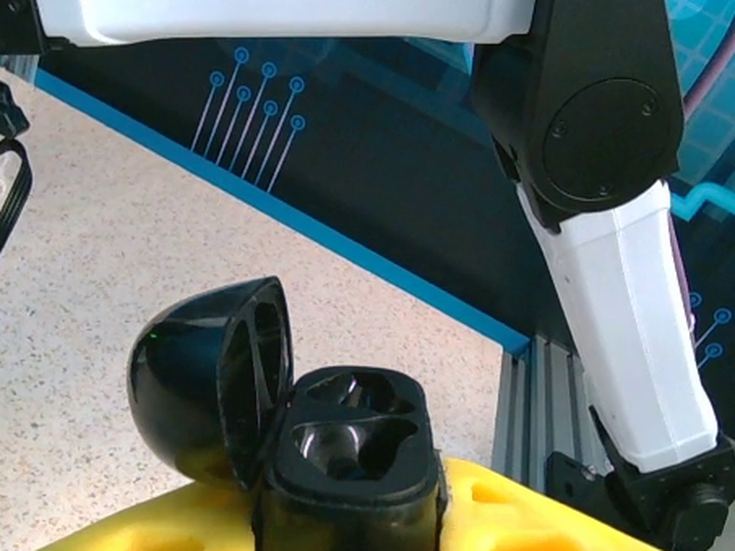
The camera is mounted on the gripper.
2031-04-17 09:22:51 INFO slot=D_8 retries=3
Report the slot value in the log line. D_8
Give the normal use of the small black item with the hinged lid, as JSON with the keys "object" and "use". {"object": "earbud case", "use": "storing and charging wireless earbuds"}
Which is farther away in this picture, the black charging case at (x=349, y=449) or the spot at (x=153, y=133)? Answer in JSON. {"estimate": "spot at (x=153, y=133)"}
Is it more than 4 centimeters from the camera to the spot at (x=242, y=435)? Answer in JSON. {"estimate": true}
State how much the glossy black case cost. Can't tell from the photo.
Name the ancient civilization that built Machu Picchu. The Inca civilization built Machu Picchu.
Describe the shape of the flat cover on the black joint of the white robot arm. Round.
